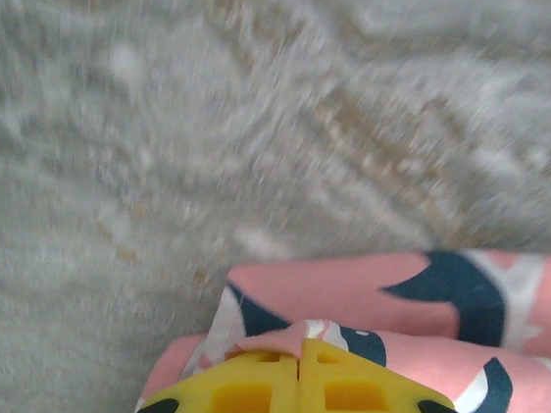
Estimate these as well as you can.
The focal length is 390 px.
Pixel (8, 37) sits 17.7 centimeters from the camera.
In this image, the depth of pixel (390, 386) is roughly 6.6 centimeters.
Pixel (362, 249) has a depth from the camera of 20.1 centimeters.
In the real scene, pixel (8, 37) and pixel (390, 386) are separated by 20.8 centimeters, point to point.
Of pixel (486, 405) and pixel (70, 305), the more remote from the camera is pixel (70, 305).
The estimated distance from pixel (173, 399) to pixel (218, 151) is 14.1 centimeters.
Seen from the camera, of pixel (218, 151) and pixel (173, 399) the further one is pixel (218, 151).
